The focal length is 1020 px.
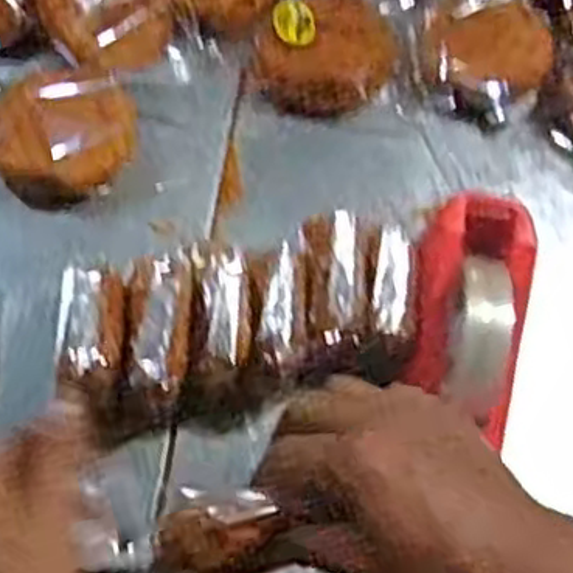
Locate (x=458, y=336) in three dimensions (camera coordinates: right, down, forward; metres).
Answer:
(0.099, 0.028, 0.600)

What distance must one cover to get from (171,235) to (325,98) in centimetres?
16.1

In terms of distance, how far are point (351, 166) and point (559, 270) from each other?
0.549 ft

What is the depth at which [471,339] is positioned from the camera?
597 millimetres

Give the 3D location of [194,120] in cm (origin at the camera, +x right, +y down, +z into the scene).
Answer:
(-6.9, -12.5, 76.1)

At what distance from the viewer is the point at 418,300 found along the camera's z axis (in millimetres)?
620

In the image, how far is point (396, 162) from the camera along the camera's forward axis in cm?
76.5

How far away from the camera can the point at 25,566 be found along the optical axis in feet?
1.530

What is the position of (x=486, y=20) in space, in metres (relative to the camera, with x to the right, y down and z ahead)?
(0.152, -0.201, 0.774)

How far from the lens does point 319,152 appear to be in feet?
2.512

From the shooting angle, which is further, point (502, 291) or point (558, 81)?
point (558, 81)

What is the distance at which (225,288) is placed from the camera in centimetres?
61.4

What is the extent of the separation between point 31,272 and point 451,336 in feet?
0.973

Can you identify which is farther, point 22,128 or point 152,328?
point 22,128

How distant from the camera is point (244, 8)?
2.573ft

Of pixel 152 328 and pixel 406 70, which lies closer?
pixel 152 328

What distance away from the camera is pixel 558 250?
2.487ft

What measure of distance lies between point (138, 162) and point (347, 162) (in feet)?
0.510

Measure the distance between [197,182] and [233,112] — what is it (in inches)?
2.50

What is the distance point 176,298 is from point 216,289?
2.6 centimetres

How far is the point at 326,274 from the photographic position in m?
0.630
